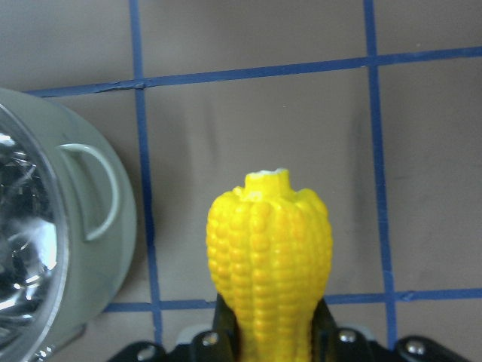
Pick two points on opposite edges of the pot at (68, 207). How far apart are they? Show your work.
Real span ≈ 19.8 cm
Opposite edges: (68, 109), (68, 340)
Apparent span = 340 − 109 = 231 px
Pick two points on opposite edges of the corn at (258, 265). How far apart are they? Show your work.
Real span ≈ 5.0 cm
Opposite edges: (208, 265), (330, 265)
Apparent span = 330 − 208 = 122 px
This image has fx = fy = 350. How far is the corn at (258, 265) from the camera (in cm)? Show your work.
Depth = focal length × real span / apparent span = 350 × 5.0 / 122 = 14.3 cm
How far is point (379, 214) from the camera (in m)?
0.349
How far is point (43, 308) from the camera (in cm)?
25.0
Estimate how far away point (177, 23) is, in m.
0.363
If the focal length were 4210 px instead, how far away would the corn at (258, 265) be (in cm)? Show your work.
Depth = focal length × real span / apparent span = 4210 × 5.0 / 122 = 172.5 cm
